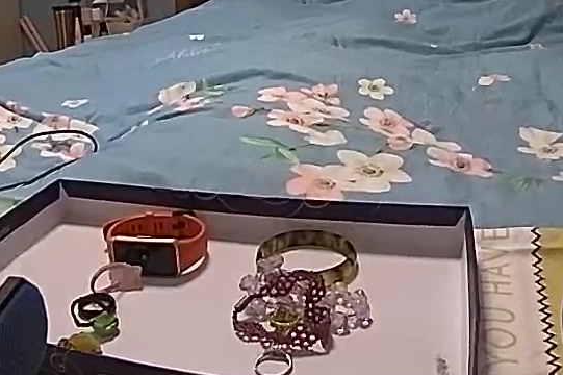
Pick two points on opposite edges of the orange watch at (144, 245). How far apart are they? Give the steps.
Real size ≈ 6.3 cm
Endpoints: (106, 245), (207, 245)
Size in pixels = 207 - 106 = 101 px
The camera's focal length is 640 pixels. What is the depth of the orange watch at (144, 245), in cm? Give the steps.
Distance = focal length × real size / size in pixels = 640 × 6.3 / 101 = 39.9 cm
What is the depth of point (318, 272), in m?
0.363
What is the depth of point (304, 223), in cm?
42.0
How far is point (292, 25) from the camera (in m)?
1.641
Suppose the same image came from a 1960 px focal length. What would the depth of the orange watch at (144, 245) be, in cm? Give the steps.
Distance = focal length × real size / size in pixels = 1960 × 6.3 / 101 = 122.3 cm
